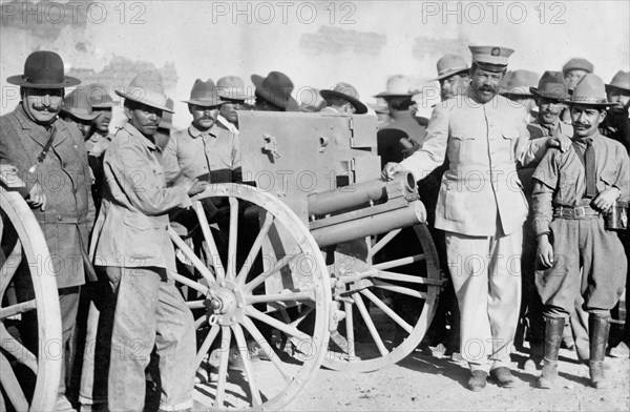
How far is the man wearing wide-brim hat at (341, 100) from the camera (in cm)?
696.5
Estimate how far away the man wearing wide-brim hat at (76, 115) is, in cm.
618.0
